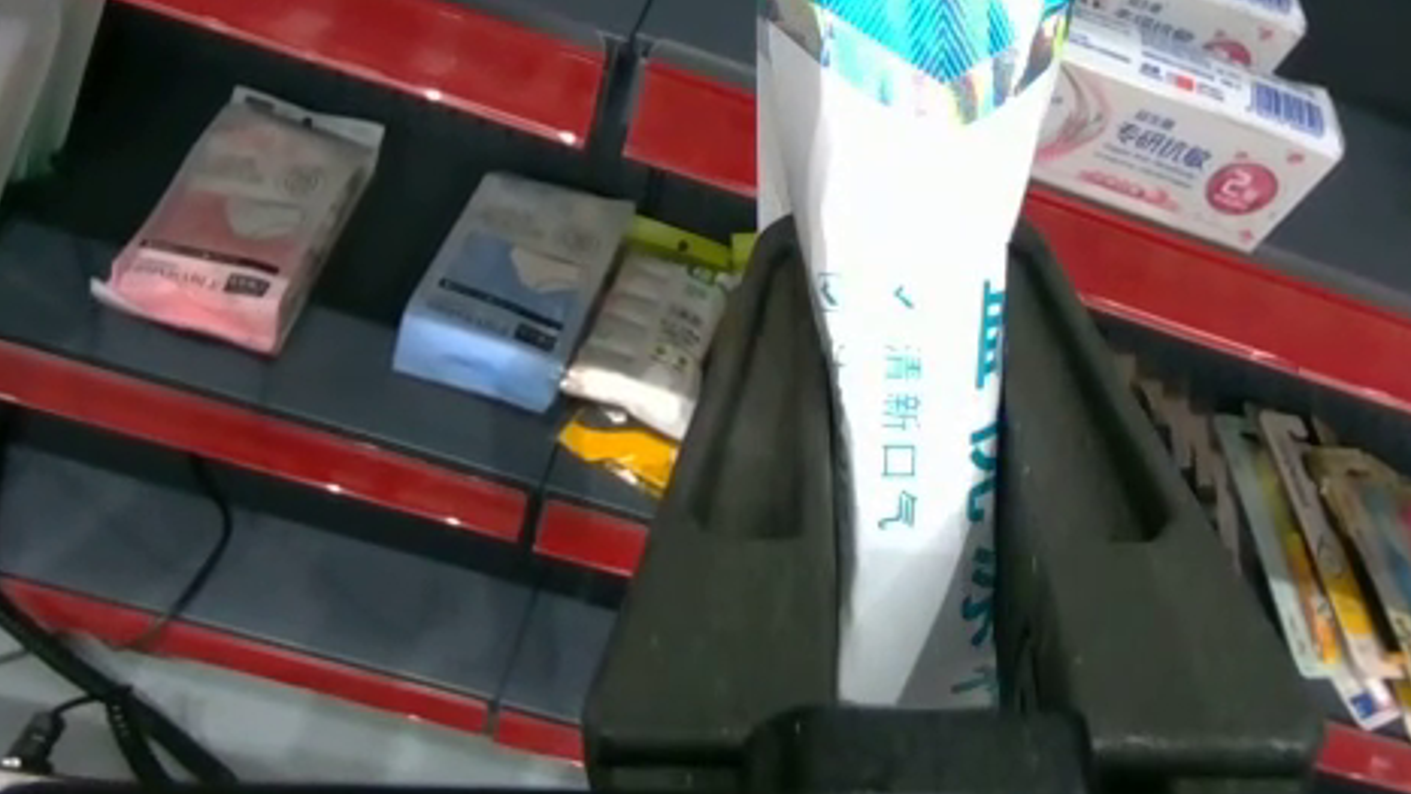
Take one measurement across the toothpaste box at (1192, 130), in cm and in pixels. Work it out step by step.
Physical size ≈ 6.8 cm
Edge pixels: (1163, 221), (1215, 60)
Size in pixels = √((1215 - 1163)² + (221 - 60)²) = 169 px
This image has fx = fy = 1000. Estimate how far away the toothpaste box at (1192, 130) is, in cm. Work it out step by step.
Depth = focal length × physical size / size in pixels = 1000 × 6.8 / 169 = 40.2 cm
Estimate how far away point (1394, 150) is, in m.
0.525
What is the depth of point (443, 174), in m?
0.867
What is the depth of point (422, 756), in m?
1.076
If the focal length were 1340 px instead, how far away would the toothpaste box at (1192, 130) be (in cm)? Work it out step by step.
Depth = focal length × physical size / size in pixels = 1340 × 6.8 / 169 = 53.9 cm
